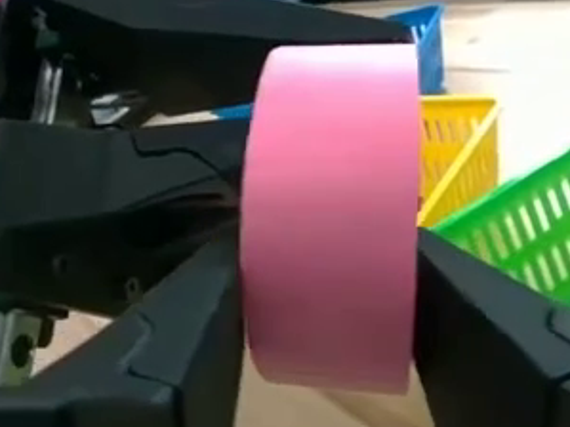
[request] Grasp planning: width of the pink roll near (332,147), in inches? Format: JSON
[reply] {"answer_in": 1.0}
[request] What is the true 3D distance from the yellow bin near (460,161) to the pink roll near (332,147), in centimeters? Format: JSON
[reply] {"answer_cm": 19.1}
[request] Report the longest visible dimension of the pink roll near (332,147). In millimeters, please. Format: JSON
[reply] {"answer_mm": 55}
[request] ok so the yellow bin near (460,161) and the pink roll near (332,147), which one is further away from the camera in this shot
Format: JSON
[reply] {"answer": "yellow bin"}
